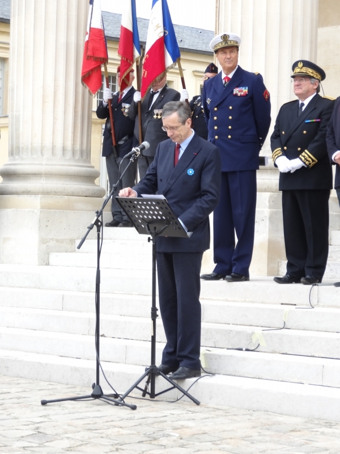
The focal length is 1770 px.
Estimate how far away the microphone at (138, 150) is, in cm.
1249.2
